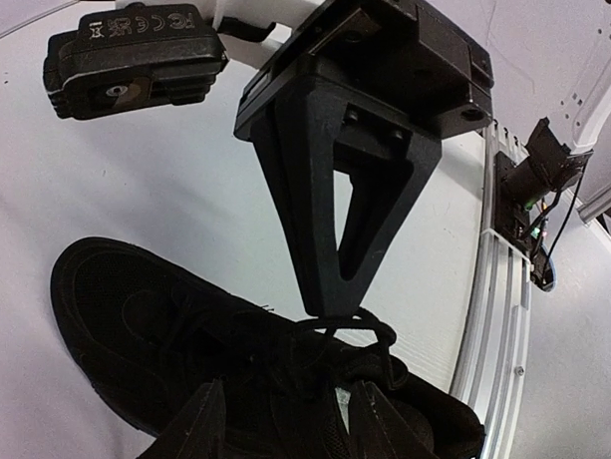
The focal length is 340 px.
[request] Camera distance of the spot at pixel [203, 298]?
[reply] 17.5 centimeters from the camera.
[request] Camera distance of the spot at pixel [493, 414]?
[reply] 26.5 centimeters from the camera.
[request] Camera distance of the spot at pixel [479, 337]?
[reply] 30.9 centimeters from the camera.
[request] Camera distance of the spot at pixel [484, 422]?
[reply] 26.0 centimeters from the camera.
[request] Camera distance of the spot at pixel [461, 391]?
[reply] 27.2 centimeters from the camera.
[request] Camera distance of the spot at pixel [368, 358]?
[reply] 16.8 centimeters from the camera.
